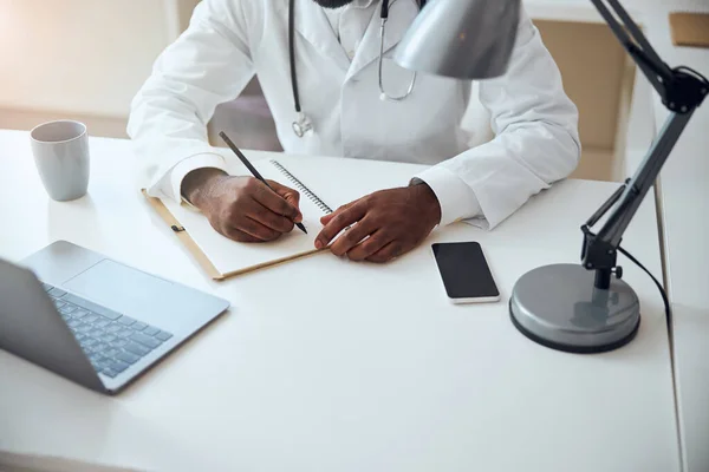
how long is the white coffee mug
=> around 11 centimeters
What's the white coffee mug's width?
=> around 7 centimeters
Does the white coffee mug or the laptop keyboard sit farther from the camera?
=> the white coffee mug
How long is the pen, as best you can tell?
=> around 19 centimeters
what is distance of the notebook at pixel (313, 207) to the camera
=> around 160 centimeters
